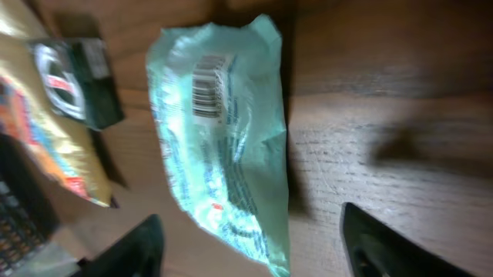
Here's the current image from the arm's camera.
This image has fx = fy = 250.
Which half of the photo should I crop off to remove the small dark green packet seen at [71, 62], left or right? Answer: left
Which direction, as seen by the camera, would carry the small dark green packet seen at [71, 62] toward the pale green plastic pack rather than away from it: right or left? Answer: right
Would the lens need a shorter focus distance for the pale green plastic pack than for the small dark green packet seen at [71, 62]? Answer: yes
